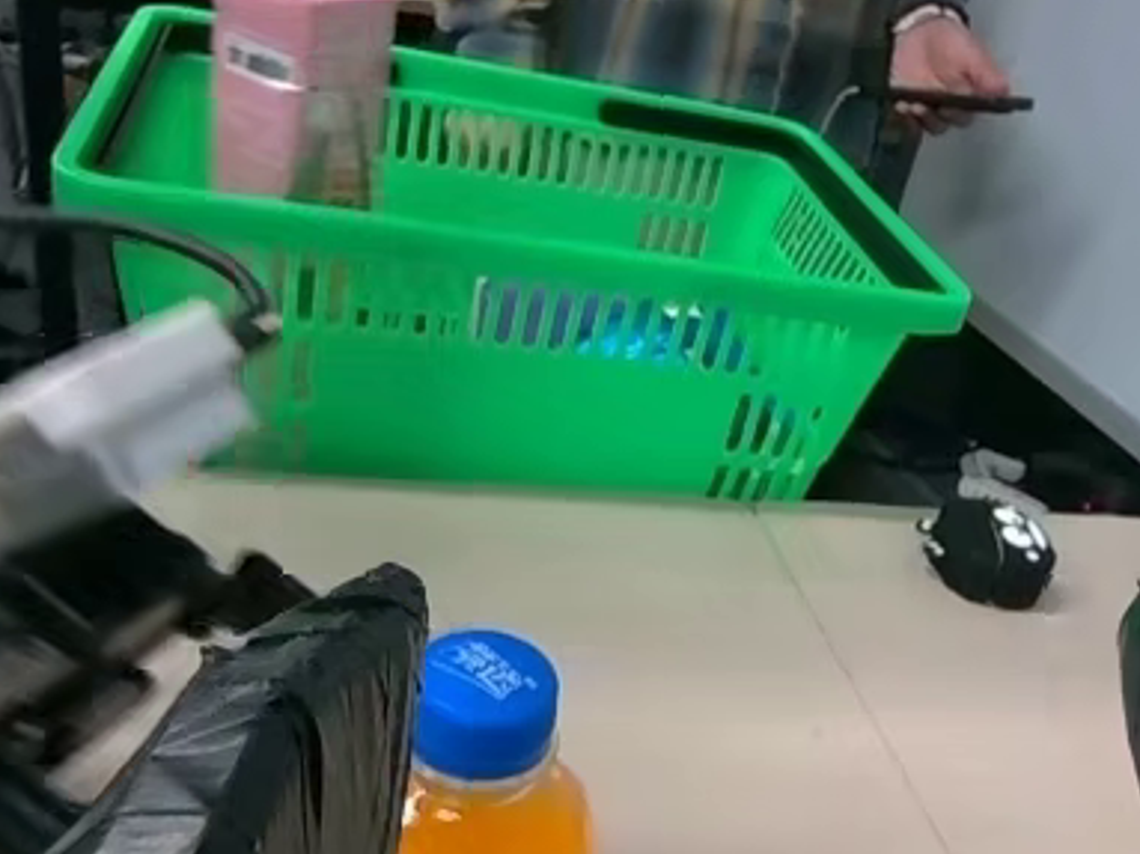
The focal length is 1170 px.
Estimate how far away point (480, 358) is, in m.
0.54
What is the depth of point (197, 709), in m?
0.07
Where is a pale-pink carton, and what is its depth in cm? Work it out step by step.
Location: (299, 81)
Edge pixels: (213, 72), (385, 88)
Size in pixels = sqrt((385 - 213)**2 + (88 - 72)**2) = 173 px
Actual size ~ 7.5 cm
Distance from the camera = focal length * actual size / size in pixels = 1170 * 7.5 / 173 = 50.7 cm
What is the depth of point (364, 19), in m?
0.52
